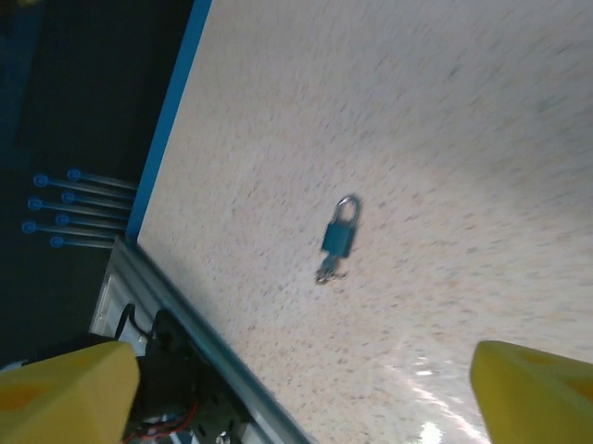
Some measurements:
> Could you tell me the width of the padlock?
~2.1 cm
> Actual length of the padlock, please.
~5.1 cm
